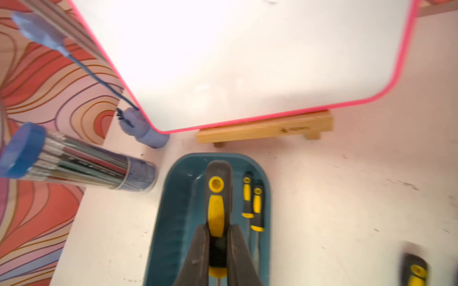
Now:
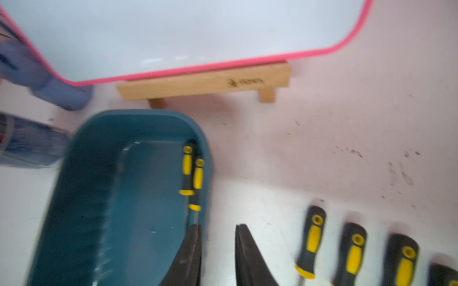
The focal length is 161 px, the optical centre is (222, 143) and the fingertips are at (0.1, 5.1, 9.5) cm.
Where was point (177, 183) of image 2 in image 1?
[239, 207]
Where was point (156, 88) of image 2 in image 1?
[223, 135]
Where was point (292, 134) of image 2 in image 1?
[340, 167]
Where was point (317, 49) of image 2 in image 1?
[356, 100]
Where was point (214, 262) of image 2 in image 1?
[276, 278]
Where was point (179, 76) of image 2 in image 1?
[240, 125]
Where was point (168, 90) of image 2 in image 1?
[232, 136]
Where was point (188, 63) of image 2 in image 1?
[247, 115]
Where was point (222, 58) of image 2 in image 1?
[274, 111]
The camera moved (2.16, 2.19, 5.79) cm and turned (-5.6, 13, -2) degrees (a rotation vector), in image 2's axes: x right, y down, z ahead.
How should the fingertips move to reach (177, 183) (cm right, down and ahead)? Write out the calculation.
Match in image 1: (239, 207)
Lens distortion: small
With the camera's turn undone = (239, 207) rotated by (5.6, -13, 2) degrees = (200, 189)
Parallax in x = 200 - 177 = 23 px
Pixels from centre = 200 - 222 = -22 px
Depth = (focal length * move right - pixels from centre * move ahead) / parallax = (161 * 2.16 - (-22) * 5.79) / 23 = (347.76 - (-127.38)) / 23 = 475.14 / 23 = 20.7 cm
Right of the camera ~ -5.8 cm
Down from the camera ~ 4.8 cm
From the fingertips = (right, down, depth) - fingertips = (-5.8, 4.8, 20.7) - (0.1, 5.1, 9.5) = (-5.9, -0.3, 11.2) cm
Would closing now pinch that exact spot? no
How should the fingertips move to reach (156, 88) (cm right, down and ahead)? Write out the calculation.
Match in image 1: (223, 135)
Lens distortion: small
With the camera's turn undone = (223, 135) rotated by (5.6, -13, 2) degrees = (186, 118)
Parallax in x = 186 - 156 = 30 px
Pixels from centre = 186 - 222 = -36 px
Depth = (focal length * move right - pixels from centre * move ahead) / parallax = (161 * 2.16 - (-36) * 5.79) / 30 = (347.76 - (-208.44)) / 30 = 556.2 / 30 = 18.5 cm
Right of the camera ~ -7.6 cm
Down from the camera ~ -5.8 cm
From the fingertips = (right, down, depth) - fingertips = (-7.6, -5.8, 18.5) - (0.1, 5.1, 9.5) = (-7.7, -10.9, 9.0) cm
Would closing now pinch that exact spot? no
